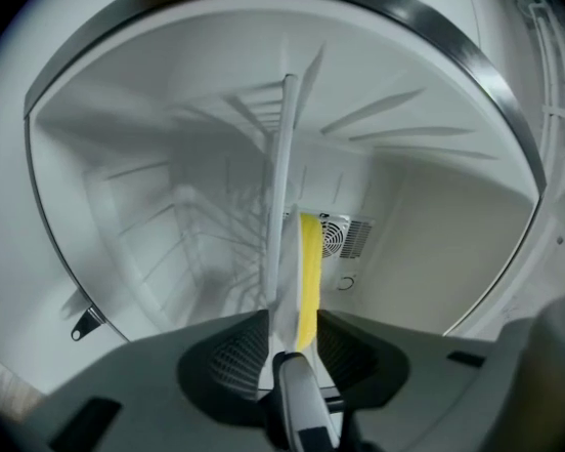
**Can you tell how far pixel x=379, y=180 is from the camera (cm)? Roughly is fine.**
23

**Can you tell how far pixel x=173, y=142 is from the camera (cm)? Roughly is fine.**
18

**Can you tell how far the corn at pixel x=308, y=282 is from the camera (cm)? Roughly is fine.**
15

